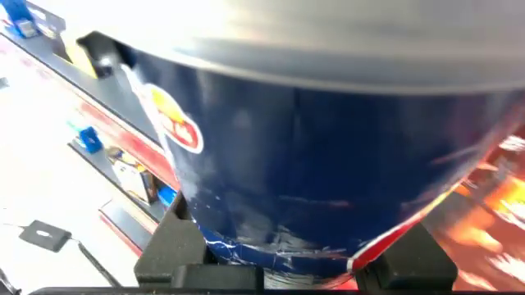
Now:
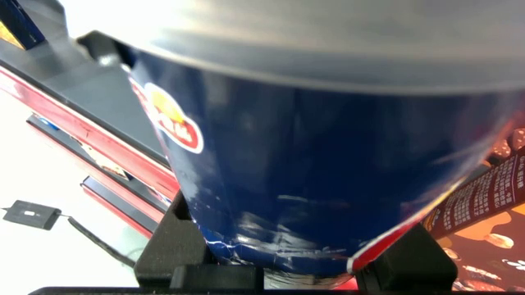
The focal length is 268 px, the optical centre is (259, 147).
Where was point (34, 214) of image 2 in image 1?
[47, 235]
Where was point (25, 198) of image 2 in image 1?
[43, 219]
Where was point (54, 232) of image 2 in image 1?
[61, 255]
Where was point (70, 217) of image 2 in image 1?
[79, 242]
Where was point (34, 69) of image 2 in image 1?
[103, 93]
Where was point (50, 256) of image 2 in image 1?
[52, 281]
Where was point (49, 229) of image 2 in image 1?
[57, 251]
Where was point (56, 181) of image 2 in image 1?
[74, 205]
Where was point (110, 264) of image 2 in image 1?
out of view
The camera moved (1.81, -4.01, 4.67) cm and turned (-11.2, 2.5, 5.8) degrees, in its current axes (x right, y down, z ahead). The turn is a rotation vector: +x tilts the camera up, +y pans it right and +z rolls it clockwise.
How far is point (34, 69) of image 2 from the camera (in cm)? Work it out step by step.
Same point in image 1: (103, 93)
Lens distortion: small
Corrected for the turn = (103, 93) rotated by (11.2, -2.5, -5.8) degrees = (70, 52)
Disparity in x = 70 - 34 = 36 px
Pixels from centre = 70 - 259 = -189 px
Depth = (focal length × move right - pixels from centre × move ahead) / disparity = (268 × 1.81 - (-189) × 4.67) / 36 = (485.08 - (-882.63)) / 36 = 1367.71 / 36 = 38.0 cm
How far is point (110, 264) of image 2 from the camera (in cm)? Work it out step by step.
Same point in image 1: out of view, so can't triangulate
Depth by eye ≈ 109.0 cm
